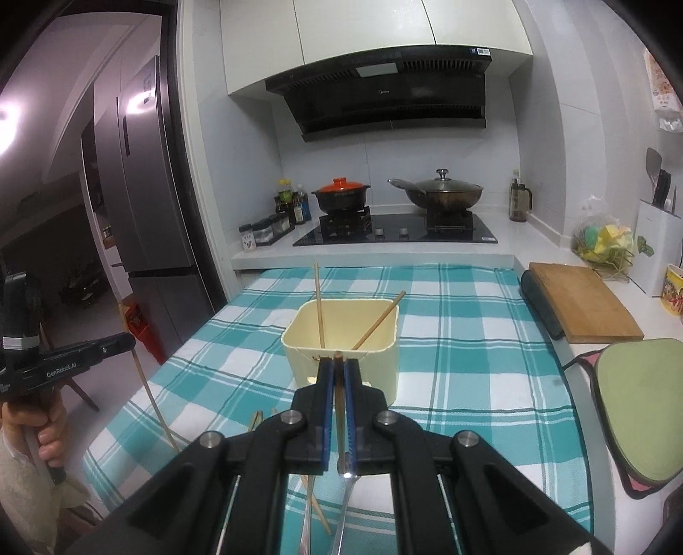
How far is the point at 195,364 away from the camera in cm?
52.2

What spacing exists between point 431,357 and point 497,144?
3.641 ft

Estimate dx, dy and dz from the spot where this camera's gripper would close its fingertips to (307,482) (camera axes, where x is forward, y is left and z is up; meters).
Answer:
(0.138, 0.038, -0.198)

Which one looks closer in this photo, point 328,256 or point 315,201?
point 328,256

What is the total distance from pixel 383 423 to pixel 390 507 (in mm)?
270

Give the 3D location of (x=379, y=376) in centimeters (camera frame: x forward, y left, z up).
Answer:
(33.6, -5.6, -10.9)

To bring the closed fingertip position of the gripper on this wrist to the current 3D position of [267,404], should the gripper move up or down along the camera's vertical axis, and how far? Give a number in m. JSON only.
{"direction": "down", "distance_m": 0.149}

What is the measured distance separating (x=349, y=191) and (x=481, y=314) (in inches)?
27.03

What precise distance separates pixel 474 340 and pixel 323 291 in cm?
42.4

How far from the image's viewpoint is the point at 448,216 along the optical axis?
2.912ft

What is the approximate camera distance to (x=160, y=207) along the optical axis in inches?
36.03

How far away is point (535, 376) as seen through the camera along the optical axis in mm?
344

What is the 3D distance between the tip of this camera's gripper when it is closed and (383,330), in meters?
0.295

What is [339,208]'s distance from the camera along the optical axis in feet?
3.329

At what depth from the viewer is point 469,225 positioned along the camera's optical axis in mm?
859

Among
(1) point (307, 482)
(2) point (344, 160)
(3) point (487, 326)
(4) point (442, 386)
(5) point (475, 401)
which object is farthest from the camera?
(2) point (344, 160)

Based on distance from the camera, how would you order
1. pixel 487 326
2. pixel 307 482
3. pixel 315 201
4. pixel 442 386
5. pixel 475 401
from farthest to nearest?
pixel 315 201 > pixel 487 326 > pixel 442 386 > pixel 475 401 > pixel 307 482

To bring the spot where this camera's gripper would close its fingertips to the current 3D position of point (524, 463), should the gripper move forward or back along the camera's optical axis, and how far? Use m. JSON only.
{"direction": "forward", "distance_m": 0.094}

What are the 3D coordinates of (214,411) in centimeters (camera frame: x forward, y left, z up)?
(39.8, 21.8, -20.7)

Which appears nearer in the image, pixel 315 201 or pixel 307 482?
pixel 307 482

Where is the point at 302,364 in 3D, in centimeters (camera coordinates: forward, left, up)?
(35.6, 4.8, -9.6)

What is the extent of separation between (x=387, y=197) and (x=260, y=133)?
0.721m

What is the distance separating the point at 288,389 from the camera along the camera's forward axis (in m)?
0.434

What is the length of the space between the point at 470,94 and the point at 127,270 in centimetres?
208.1

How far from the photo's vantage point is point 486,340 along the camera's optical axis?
0.451 metres

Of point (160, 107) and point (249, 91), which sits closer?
point (160, 107)

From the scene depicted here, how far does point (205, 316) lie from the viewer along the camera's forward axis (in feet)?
3.748
